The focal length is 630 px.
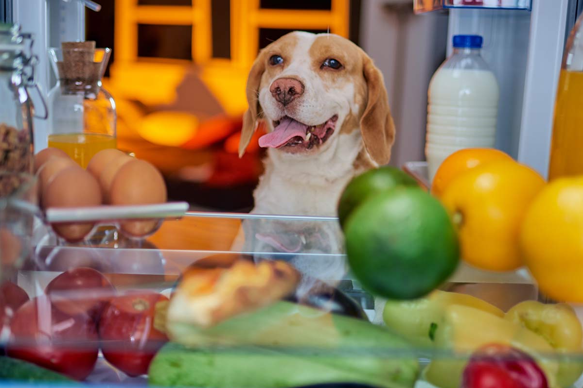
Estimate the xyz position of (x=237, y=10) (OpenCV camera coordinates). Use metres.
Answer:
(-0.11, -0.39, 1.31)

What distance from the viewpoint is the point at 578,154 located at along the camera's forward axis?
23.9 inches

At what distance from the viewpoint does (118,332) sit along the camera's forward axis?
0.49m

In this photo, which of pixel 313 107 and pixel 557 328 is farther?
pixel 313 107

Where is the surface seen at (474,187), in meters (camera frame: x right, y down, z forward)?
(0.16, -0.01, 0.55)

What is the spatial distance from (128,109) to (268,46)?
13.1 inches

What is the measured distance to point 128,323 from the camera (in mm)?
511

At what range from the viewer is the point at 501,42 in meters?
1.21

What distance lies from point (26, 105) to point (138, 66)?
2.45ft

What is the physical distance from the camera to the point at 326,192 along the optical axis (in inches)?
50.5

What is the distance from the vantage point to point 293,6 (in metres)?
1.28

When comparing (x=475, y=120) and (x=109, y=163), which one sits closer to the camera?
(x=109, y=163)

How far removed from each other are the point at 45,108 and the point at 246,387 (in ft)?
1.51

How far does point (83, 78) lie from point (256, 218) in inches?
13.1

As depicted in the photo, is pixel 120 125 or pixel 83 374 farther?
pixel 120 125

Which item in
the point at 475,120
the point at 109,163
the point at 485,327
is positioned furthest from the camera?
the point at 475,120

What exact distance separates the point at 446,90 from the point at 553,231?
77 cm

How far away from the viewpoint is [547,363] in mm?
461

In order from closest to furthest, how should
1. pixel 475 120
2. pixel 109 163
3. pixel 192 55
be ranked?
1. pixel 109 163
2. pixel 475 120
3. pixel 192 55

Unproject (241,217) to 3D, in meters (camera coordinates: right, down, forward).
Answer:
(-0.06, 0.03, 0.80)

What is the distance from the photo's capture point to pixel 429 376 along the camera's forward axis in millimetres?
510

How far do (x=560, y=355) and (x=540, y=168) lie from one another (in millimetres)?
711

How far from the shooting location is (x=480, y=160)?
67 cm
